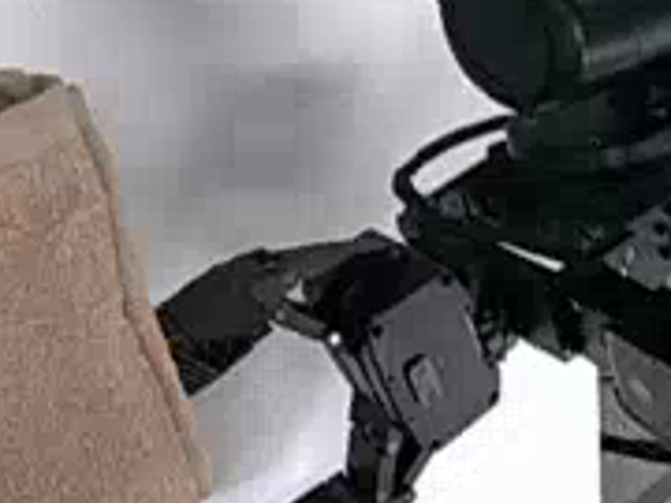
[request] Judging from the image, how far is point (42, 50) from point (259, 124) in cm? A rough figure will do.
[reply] 12 centimetres
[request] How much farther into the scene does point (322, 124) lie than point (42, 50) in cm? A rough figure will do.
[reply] 13 centimetres
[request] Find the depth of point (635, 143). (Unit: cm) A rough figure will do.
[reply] 35 centimetres
